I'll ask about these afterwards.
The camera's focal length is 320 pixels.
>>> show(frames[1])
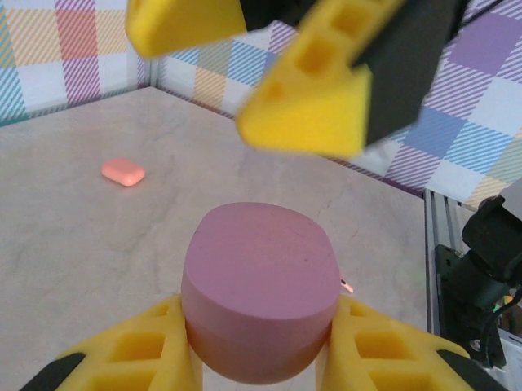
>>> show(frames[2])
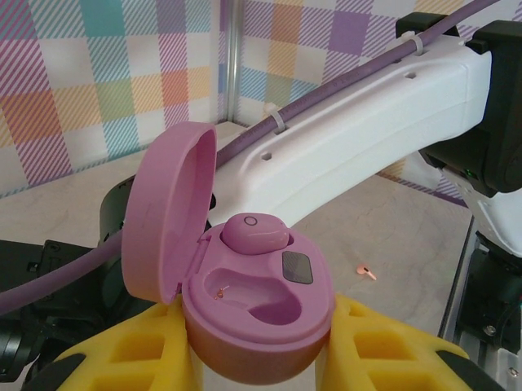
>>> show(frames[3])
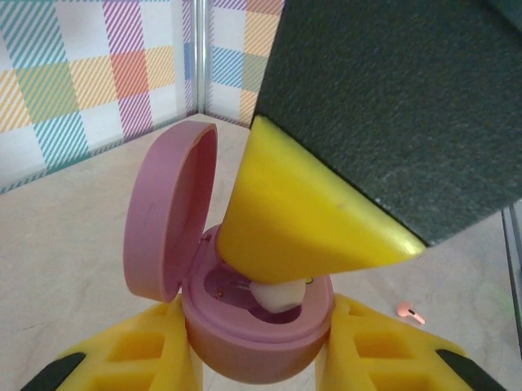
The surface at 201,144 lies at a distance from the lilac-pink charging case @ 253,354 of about 6 cm.
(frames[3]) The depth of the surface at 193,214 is 11 cm.
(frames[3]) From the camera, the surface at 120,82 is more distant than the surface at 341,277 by 24 cm.
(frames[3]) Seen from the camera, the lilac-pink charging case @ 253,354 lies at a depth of 7 cm.
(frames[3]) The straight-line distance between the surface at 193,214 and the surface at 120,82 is 65 cm.
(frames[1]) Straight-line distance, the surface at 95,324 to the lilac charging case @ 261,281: 30 cm.
